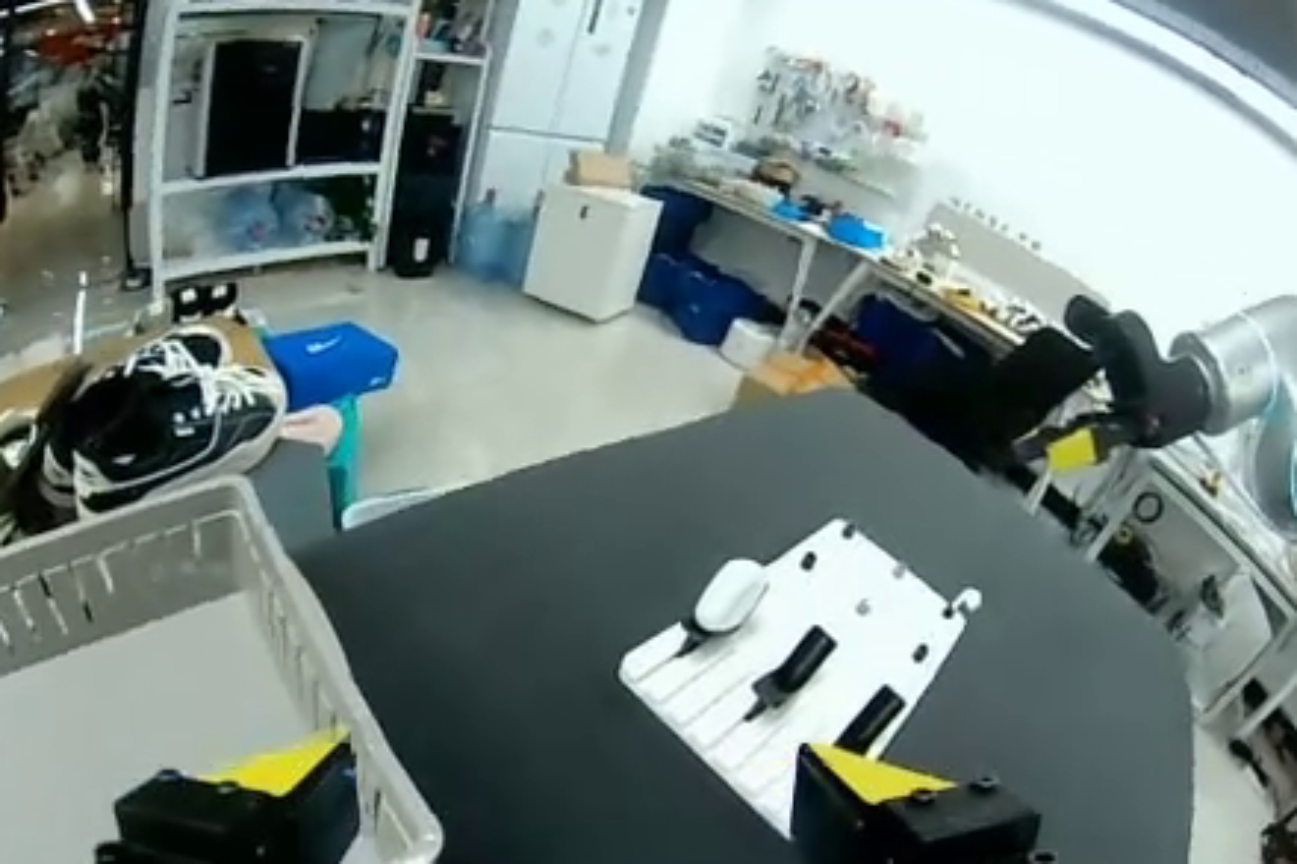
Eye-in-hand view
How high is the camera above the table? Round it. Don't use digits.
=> Thirty centimetres
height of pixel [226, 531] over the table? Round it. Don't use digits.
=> Five centimetres
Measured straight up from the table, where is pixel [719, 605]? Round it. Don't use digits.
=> Five centimetres
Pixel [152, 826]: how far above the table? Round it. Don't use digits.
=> Twenty-two centimetres
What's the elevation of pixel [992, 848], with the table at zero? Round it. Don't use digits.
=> Twenty-four centimetres
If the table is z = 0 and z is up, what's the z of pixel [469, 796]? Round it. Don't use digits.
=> Zero centimetres
